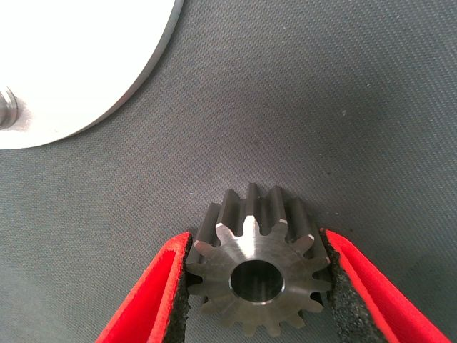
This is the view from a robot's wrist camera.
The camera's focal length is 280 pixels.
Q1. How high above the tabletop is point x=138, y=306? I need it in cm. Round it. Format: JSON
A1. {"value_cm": 4}

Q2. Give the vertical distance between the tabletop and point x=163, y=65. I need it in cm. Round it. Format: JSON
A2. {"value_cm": 0}

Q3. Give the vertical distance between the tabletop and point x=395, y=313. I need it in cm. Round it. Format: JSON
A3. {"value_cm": 3}

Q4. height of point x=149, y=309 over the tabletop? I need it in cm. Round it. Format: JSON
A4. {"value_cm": 3}

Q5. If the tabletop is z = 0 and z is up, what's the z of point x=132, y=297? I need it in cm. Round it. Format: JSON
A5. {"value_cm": 4}

